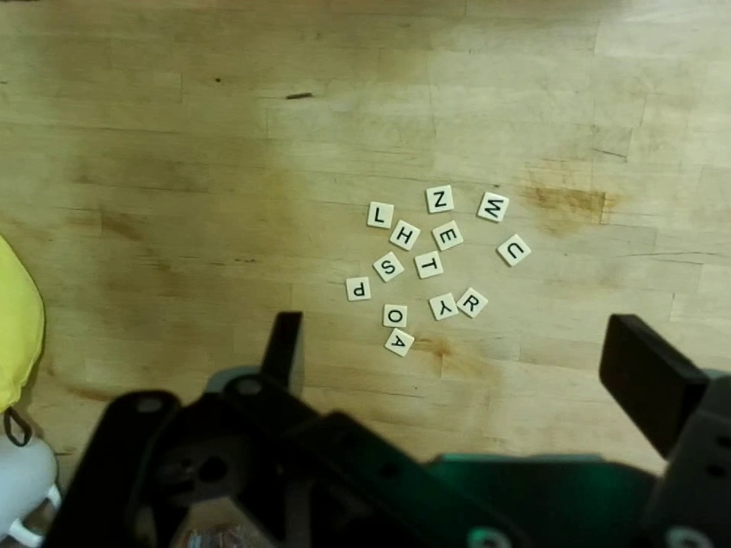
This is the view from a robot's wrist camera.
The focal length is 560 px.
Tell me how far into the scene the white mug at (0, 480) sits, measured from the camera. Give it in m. 0.478 metres
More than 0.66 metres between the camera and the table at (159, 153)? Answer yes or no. No
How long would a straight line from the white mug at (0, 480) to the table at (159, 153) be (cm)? 31.9 centimetres
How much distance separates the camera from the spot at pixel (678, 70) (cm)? 39.0 centimetres
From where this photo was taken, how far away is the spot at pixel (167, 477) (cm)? 9.9 centimetres
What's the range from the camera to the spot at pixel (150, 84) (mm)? 445 millimetres
